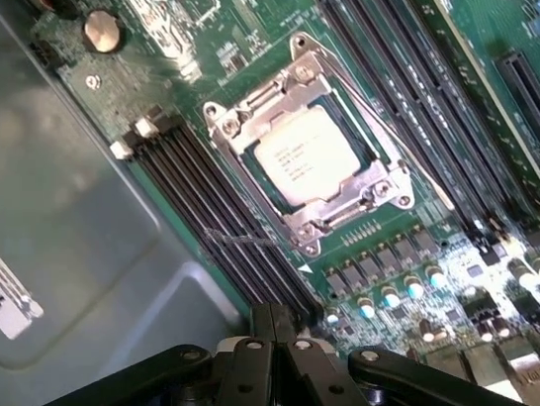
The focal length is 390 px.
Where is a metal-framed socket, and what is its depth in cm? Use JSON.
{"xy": [223, 122], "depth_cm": 20.4}
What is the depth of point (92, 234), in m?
0.186
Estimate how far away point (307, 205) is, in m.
0.206
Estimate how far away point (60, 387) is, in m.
0.135
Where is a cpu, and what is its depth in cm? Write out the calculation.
Location: (310, 157)
Opposite edges: (279, 120), (334, 194)
Size in the image = √((334 − 279)² + (194 − 120)²) = 92 px
Physical size ≈ 4.7 cm
Depth = focal length × physical size / size in the image = 390 × 4.7 / 92 = 19.9 cm
